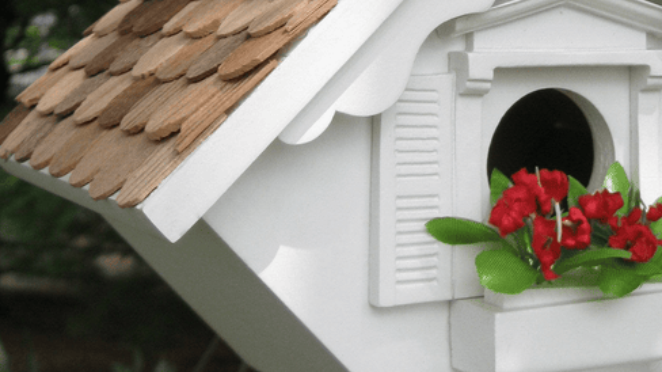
[request] Looking at this photo, what's the depth of the surface at <605, 272>? (Unit: meters)
[reply] 0.470
[request] Looking at this photo, what's the depth of the flower box at <573, 330>? (Unit: meters)
[reply] 0.469
[request] Looking at this photo, what's the depth of the surface at <270, 284>? (Unit: meters)
[reply] 0.448
[request] Looking at this photo, what's the depth of the flower cluster at <586, 234>? (Unit: meters)
[reply] 0.458
[request] Looking at this photo, what's the depth of the decorative trim at <574, 0>? (Unit: meters)
[reply] 0.478
[request] Looking at this photo, what's the depth of the louvered shutter at <413, 196>? (Unit: meters)
[reply] 0.464
[request] Is distance camera to the surface at <525, 242> smaller than 0.23 m?
[reply] no
[request] What depth would a depth sensor at the camera report for the surface at <613, 11>? (Unit: meters)
[reply] 0.482
